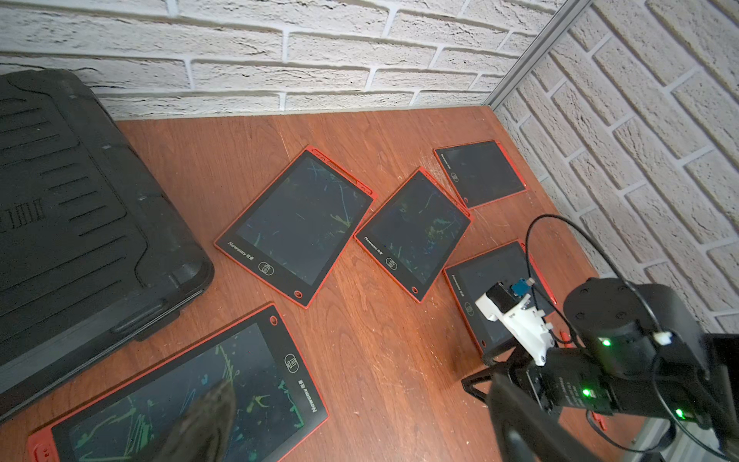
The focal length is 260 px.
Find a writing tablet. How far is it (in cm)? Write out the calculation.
Location: (409, 236)
Edge pixels: (386, 202), (446, 260)
Apparent span = √((446 - 386)² + (260 - 202)²) = 83 px
Real span ≈ 14.1 cm
Distance from the camera = focal length × real span / apparent span = 260 × 14.1 / 83 = 44.2 cm
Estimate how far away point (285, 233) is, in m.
0.37
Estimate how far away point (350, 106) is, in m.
0.53
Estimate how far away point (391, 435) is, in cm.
31.6
